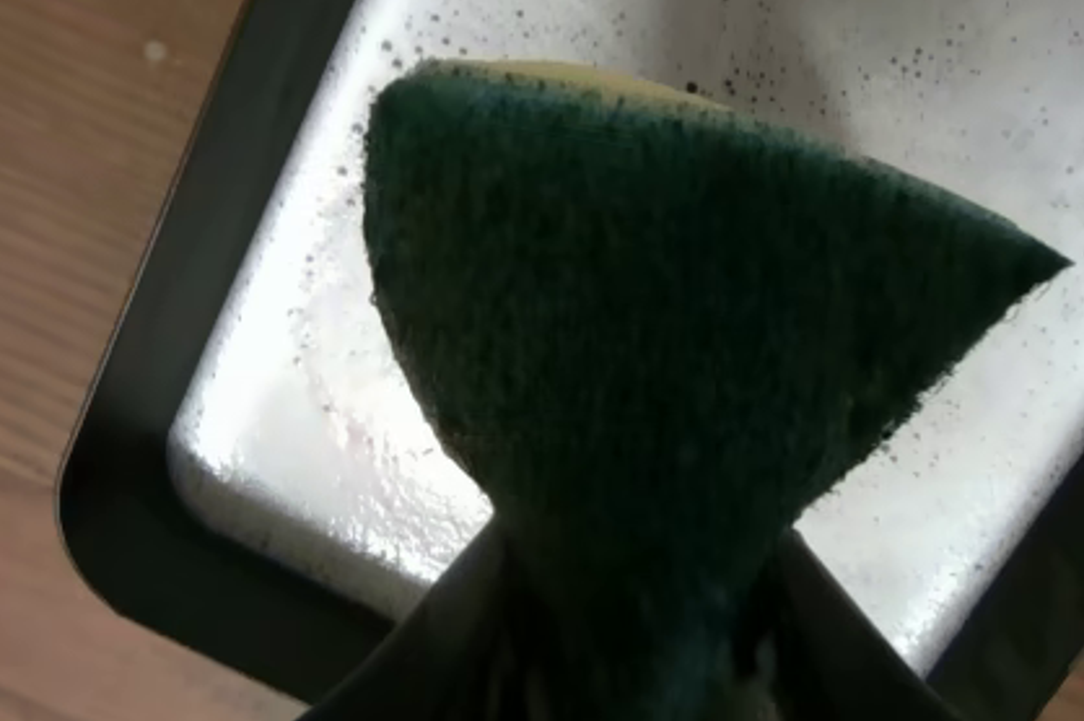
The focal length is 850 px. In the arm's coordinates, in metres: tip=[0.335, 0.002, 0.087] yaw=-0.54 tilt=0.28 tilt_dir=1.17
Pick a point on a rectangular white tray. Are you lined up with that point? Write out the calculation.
Rectangular white tray: at (1048, 50)
Spot straight below the gripper: (633, 555)
Error right in the image ≈ 0.078 m
Error up in the image ≈ 0.062 m
Image right, in the arm's axes = (cos(yaw), sin(yaw)) = (cos(-0.54), sin(-0.54)) = (0.858, -0.514)
Image up, in the arm's axes = (-sin(yaw), cos(yaw)) = (0.514, 0.858)
Move = error right × image right + error up × image up = 0.078 × (0.858, -0.514) + 0.062 × (0.514, 0.858) = (0.099, 0.013) m
Target = tip + move = (0.335, 0.002) + (0.099, 0.013) = (0.434, 0.015) m
Length of the move = √(0.099² + 0.013²) = 0.100 m
Lined up (within 0.02 m)? 0.100 ≥ 0.02, so no
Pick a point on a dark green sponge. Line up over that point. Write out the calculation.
Dark green sponge: at (659, 338)
Spot straight below the gripper: (633, 555)
Error right in the image ≈ 0.003 m
Error up in the image ≈ 0.031 m
Image right, in the arm's axes = (cos(yaw), sin(yaw)) = (cos(-0.54), sin(-0.54)) = (0.858, -0.514)
Image up, in the arm's axes = (-sin(yaw), cos(yaw)) = (0.514, 0.858)
Move = error right × image right + error up × image up = 0.003 × (0.858, -0.514) + 0.031 × (0.514, 0.858) = (0.019, 0.025) m
Target = tip + move = (0.335, 0.002) + (0.019, 0.025) = (0.354, 0.027) m
Length of the move = √(0.019² + 0.025²) = 0.031 m
Lined up already (within 0.02 m)? 0.031 ≥ 0.02, so no
